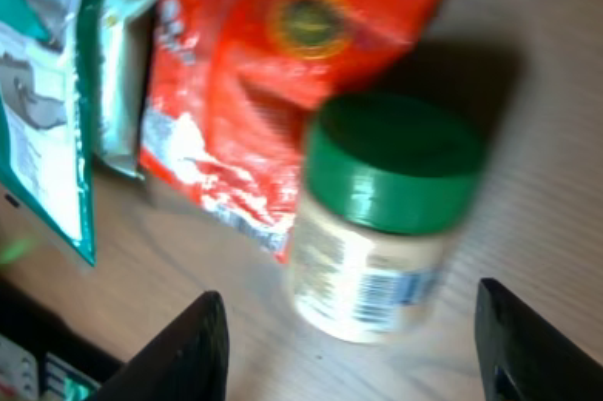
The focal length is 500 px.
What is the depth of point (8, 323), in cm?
40.2
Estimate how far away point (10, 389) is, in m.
0.415
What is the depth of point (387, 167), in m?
0.167
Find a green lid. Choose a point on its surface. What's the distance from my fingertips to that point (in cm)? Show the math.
Where the fingertips would meet: at (338, 328), depth ≈ 9.5 cm
Green lid: at (394, 151), depth ≈ 17.5 cm
Forward = object depth − fingertip depth = 17.5 − 9.5 = 8.0 cm
Right of the fingertips ≈ 1.9 cm
Down from the fingertips ≈ -3.2 cm
Total distance = √(forward² + right² + down²) = √(8.0² + 1.9² + (-3.2)²) = 8.8 cm
